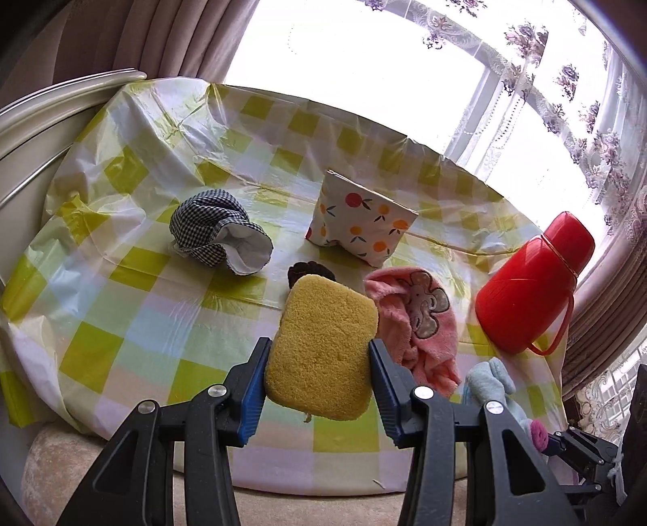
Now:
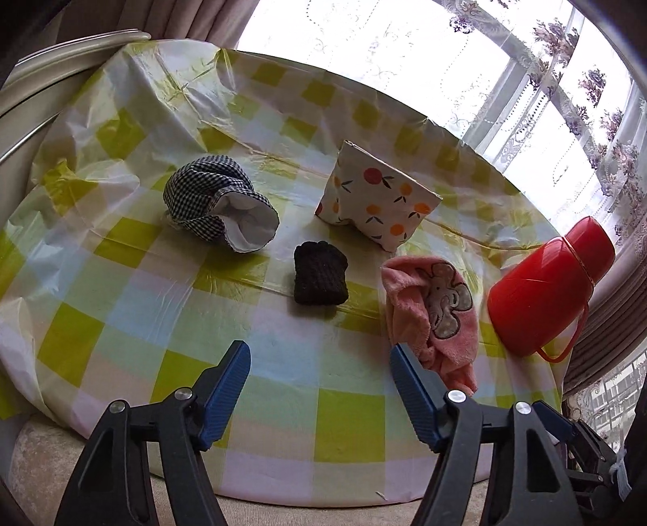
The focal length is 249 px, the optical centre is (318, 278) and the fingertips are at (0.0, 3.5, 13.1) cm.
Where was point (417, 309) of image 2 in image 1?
[398, 314]
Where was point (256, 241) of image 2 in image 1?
[253, 265]
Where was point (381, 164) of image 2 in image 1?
[360, 188]
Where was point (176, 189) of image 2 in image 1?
[181, 221]
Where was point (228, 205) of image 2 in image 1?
[228, 235]
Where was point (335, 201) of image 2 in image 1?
[322, 225]
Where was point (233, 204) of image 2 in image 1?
[232, 234]
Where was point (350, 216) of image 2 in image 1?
[336, 238]
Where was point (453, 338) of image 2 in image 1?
[433, 337]
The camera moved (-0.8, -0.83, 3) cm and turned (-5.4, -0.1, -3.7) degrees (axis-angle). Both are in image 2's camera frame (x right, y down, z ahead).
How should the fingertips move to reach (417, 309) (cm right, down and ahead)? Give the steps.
Match in image 1: (398, 314)
Lens distortion: too large to triangulate
Depth by eye: about 18.1 cm
Right of the camera: about 7.7 cm
Down from the camera: about 2.4 cm
Offset = (right, down, depth) - fingertips = (7.7, 2.4, 18.1) - (0.0, 3.5, 13.1) = (7.7, -1.1, 5.0) cm
Would the fingertips close on that exact spot? no
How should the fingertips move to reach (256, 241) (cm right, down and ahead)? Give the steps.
Match in image 1: (253, 265)
Lens distortion: small
Corrected for the turn = (253, 265) rotated by (5.4, 0.1, 3.7) degrees = (255, 237)
Parallax in y = 237 - 241 = -4 px, too small to triangulate
Depth by eye: about 21.7 cm
Right of the camera: about -5.6 cm
Down from the camera: about -3.3 cm
Offset = (right, down, depth) - fingertips = (-5.6, -3.3, 21.7) - (0.0, 3.5, 13.1) = (-5.6, -6.8, 8.6) cm
Would the fingertips close on that exact spot? no
